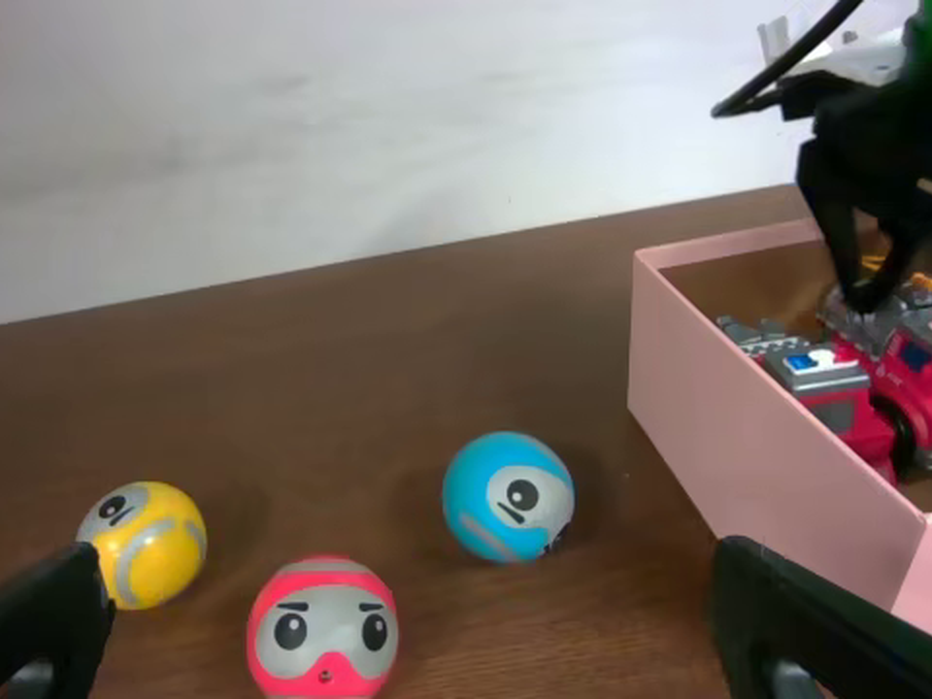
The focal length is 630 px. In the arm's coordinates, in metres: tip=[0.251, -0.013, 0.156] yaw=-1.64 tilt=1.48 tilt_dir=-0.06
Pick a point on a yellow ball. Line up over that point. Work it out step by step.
Yellow ball: pixel (142, 527)
Going straight down, the gripper lands: below the image
Offset right in the image ≈ -0.136 m
Offset up in the image ≈ 0.131 m
Image right, in the arm's axes = (cos(yaw), sin(yaw)) = (cos(-1.64), sin(-1.64)) = (-0.069, -0.998)
Image up, in the arm's axes = (-sin(yaw), cos(yaw)) = (0.998, -0.069)
Move = offset right * image right + offset up * image up = -0.136 * (-0.069, -0.998) + 0.131 * (0.998, -0.069) = (0.140, 0.127) m
New position = tip + move = (0.251, -0.013) + (0.140, 0.127) = (0.391, 0.114) m
Distance to move = sqrt(0.140^2 + 0.127^2) = 0.189 m
Lined up before the move (within 0.02 m)? 0.189 >= 0.02, so no
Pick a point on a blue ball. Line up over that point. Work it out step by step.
Blue ball: pixel (509, 492)
Going straight down, the gripper lands: below the image
Offset right in the image ≈ 0.024 m
Offset up in the image ≈ 0.130 m
Image right, in the arm's axes = (cos(yaw), sin(yaw)) = (cos(-1.64), sin(-1.64)) = (-0.069, -0.998)
Image up, in the arm's axes = (-sin(yaw), cos(yaw)) = (0.998, -0.069)
Move = offset right * image right + offset up * image up = 0.024 * (-0.069, -0.998) + 0.130 * (0.998, -0.069) = (0.128, -0.033) m
New position = tip + move = (0.251, -0.013) + (0.128, -0.033) = (0.379, -0.046) m
Distance to move = sqrt(0.128^2 + (-0.033)^2) = 0.132 m
Lined up before the move (within 0.02 m)? 0.132 >= 0.02, so no
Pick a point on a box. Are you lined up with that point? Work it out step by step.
Box: pixel (923, 544)
Going straight down, the gripper lands: below the image
Offset right in the image ≈ 0.129 m
Offset up in the image ≈ 0.052 m
Image right, in the arm's axes = (cos(yaw), sin(yaw)) = (cos(-1.64), sin(-1.64)) = (-0.069, -0.998)
Image up, in the arm's axes = (-sin(yaw), cos(yaw)) = (0.998, -0.069)
Move = offset right * image right + offset up * image up = 0.129 * (-0.069, -0.998) + 0.052 * (0.998, -0.069) = (0.043, -0.132) m
New position = tip + move = (0.251, -0.013) + (0.043, -0.132) = (0.294, -0.145) m
Distance to move = sqrt(0.043^2 + (-0.132)^2) = 0.139 m
Lined up (within 0.02 m)? 0.139 >= 0.02, so no
